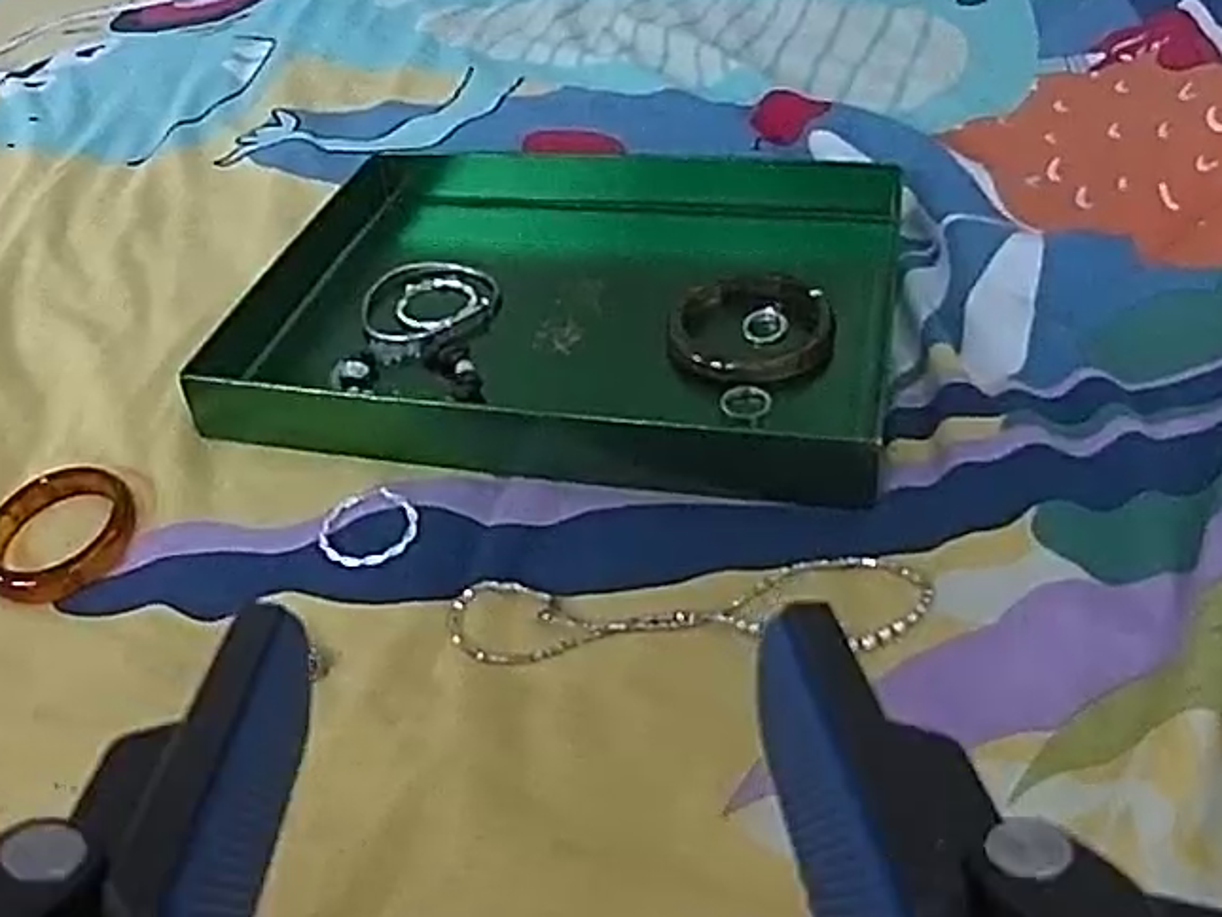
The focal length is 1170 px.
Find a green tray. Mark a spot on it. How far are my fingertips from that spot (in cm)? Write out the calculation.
Where the fingertips would meet: pixel (544, 638), depth ≈ 12.9 cm
Green tray: pixel (588, 245), depth ≈ 60.8 cm
Forward = object depth - fingertip depth = 60.8 - 12.9 = 47.9 cm
Right of the fingertips ≈ 2.7 cm
Down from the fingertips ≈ -7.5 cm
Total distance = √(forward² + right² + down²) = √(47.9² + 2.7² + (-7.5)²) = 48.6 cm
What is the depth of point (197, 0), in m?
1.17
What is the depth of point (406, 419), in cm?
47.0
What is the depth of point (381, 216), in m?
0.66
